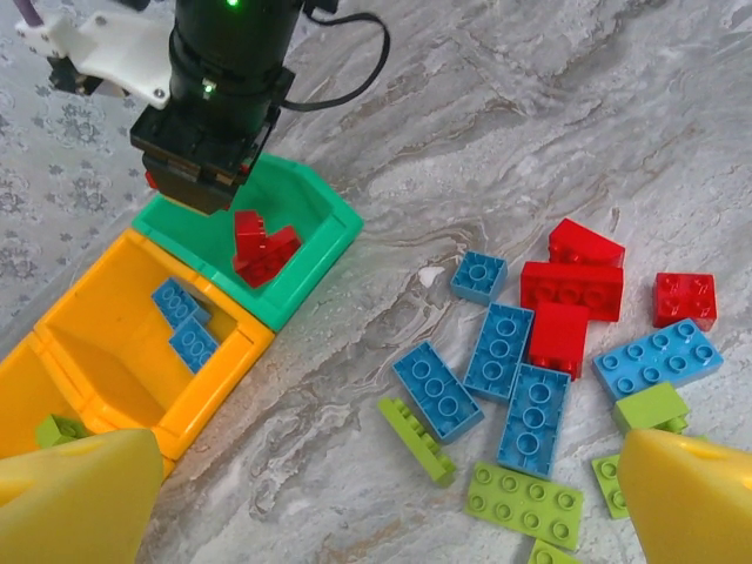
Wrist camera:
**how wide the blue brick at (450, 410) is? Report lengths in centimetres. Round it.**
About 3 centimetres

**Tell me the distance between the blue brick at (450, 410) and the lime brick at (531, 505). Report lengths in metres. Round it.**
About 0.07 metres

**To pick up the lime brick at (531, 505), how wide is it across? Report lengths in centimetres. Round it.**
About 3 centimetres

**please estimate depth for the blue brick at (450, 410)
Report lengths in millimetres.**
About 305 millimetres

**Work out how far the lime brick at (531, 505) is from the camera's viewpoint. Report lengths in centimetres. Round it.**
About 27 centimetres

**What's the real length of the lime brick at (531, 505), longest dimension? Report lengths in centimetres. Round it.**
About 6 centimetres

